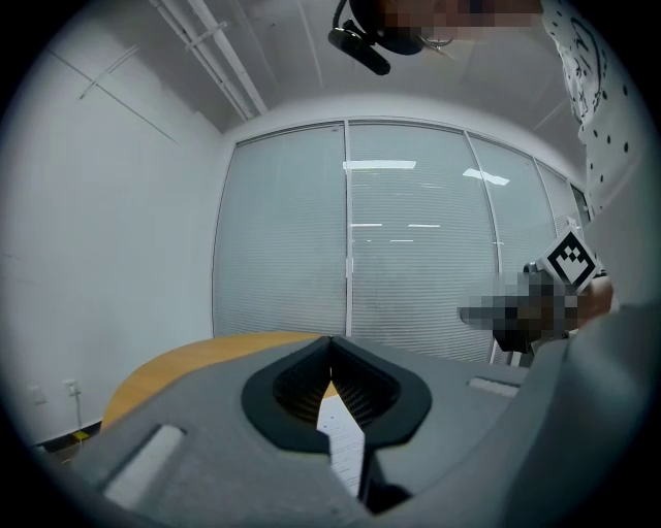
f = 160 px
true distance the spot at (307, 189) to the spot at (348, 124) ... 751 millimeters
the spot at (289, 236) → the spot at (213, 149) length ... 1450 millimeters
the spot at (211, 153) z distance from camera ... 1211 millimeters
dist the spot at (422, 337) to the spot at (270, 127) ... 2248 millimeters
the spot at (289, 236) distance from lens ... 1058 millimeters
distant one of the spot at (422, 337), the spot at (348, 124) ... the spot at (348, 124)
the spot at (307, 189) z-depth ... 1082 millimeters
